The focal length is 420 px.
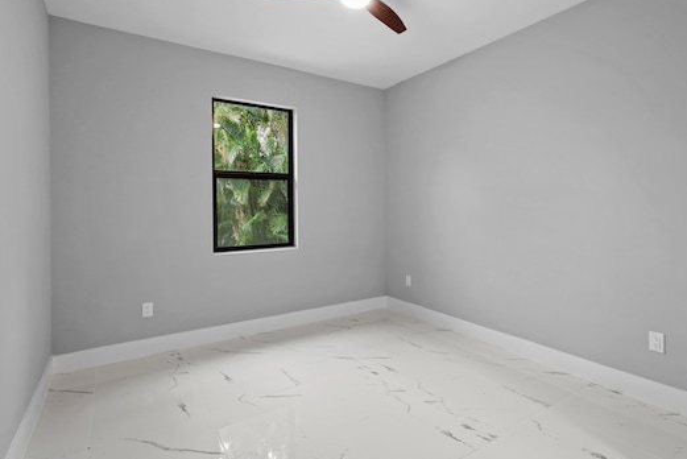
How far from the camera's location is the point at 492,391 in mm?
2594

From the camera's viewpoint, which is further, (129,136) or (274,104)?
(274,104)

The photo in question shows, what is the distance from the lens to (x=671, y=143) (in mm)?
2225

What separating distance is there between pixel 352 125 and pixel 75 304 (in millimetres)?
2847

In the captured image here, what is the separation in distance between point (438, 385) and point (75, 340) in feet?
8.34

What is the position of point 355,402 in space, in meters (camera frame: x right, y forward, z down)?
(0.08, 2.51, 1.01)

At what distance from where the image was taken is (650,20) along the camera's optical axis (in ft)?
7.45

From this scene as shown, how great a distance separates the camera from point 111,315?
324 cm

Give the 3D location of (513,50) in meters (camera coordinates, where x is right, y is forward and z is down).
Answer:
(1.31, 3.10, -1.38)

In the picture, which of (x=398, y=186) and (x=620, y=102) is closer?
(x=620, y=102)

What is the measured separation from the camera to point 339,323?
4.12 metres

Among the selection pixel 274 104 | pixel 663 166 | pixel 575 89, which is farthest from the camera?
pixel 274 104

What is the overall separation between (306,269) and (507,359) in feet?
6.50

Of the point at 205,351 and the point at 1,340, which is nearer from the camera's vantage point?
the point at 1,340

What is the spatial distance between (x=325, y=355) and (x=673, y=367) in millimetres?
2234

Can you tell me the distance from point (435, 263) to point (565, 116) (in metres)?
1.76

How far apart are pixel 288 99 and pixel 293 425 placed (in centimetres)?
283

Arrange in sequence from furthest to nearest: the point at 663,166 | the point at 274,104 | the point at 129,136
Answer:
1. the point at 274,104
2. the point at 129,136
3. the point at 663,166

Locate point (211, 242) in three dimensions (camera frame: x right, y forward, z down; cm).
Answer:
(-110, 362, 10)

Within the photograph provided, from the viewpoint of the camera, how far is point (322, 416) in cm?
237

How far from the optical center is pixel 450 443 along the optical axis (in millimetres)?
2053

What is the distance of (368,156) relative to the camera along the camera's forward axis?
4485 millimetres

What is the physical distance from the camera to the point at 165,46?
3.34 m
